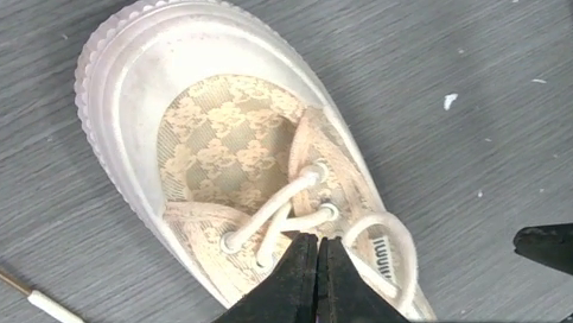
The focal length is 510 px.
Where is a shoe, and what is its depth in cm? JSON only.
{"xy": [217, 130], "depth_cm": 20.1}
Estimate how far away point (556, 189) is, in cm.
33.5
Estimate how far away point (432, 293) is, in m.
0.315
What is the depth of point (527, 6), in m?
0.290
